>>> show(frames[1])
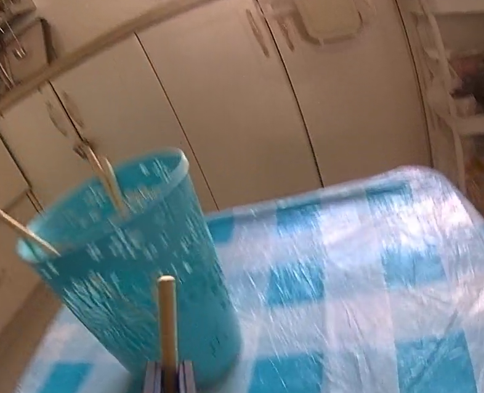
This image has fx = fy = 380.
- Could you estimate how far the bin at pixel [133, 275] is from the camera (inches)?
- Approximately 8.1 inches
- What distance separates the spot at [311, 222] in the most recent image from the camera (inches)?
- Approximately 16.6 inches
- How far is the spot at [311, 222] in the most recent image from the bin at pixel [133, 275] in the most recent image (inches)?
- Approximately 10.1 inches
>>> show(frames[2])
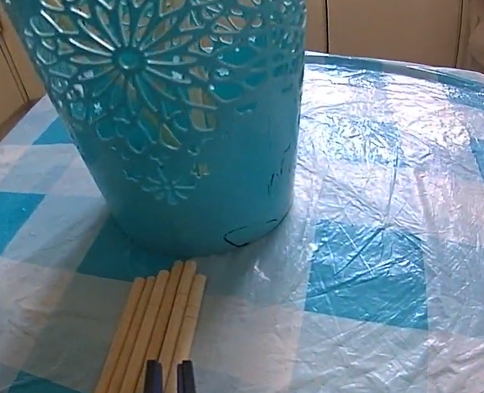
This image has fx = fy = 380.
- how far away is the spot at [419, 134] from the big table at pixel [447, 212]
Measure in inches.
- Approximately 3.2 inches
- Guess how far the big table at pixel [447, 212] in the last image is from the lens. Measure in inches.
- Approximately 7.5 inches
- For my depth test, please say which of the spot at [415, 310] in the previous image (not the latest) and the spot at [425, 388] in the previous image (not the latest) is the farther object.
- The spot at [415, 310] in the previous image (not the latest)
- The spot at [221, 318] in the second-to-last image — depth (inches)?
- Approximately 10.3 inches
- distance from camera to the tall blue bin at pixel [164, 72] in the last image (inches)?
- Approximately 4.3 inches
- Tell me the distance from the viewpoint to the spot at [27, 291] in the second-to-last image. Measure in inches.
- Approximately 50.5 inches
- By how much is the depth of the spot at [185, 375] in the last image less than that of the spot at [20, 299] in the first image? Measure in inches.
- 45.1 inches
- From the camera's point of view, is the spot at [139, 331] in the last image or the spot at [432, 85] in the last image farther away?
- The spot at [432, 85] in the last image
